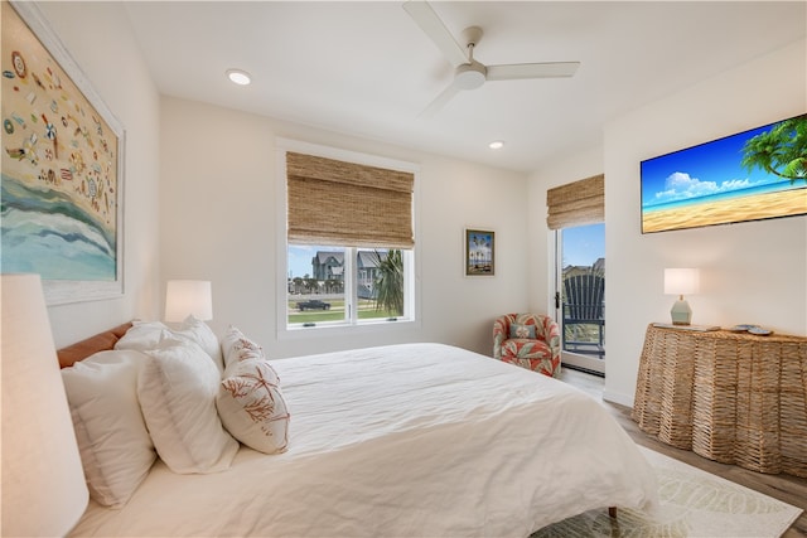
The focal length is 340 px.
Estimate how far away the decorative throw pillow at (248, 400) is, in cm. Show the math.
Edge pixels: (254, 358), (254, 450)
True size: about 31.7 cm
Apparent size = 450 - 358 = 92 px
Distance from the camera = focal length * true size / apparent size = 340 * 31.7 / 92 = 117.2 cm
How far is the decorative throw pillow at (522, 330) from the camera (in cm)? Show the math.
Edge pixels: (509, 330), (535, 331)
True size: about 32.8 cm
Apparent size = sqrt((535 - 509)^2 + (331 - 330)^2) = 26 px
Distance from the camera = focal length * true size / apparent size = 340 * 32.8 / 26 = 428.9 cm
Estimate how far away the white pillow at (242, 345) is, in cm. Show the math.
Edge pixels: (222, 357), (261, 347)
True size: about 19.8 cm
Apparent size = sqrt((261 - 222)^2 + (357 - 347)^2) = 40 px
Distance from the camera = focal length * true size / apparent size = 340 * 19.8 / 40 = 168.3 cm
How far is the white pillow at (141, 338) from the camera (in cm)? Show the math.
Edge pixels: (114, 349), (168, 326)
True size: about 25.2 cm
Apparent size = sqrt((168 - 114)^2 + (349 - 326)^2) = 59 px
Distance from the camera = focal length * true size / apparent size = 340 * 25.2 / 59 = 145.2 cm
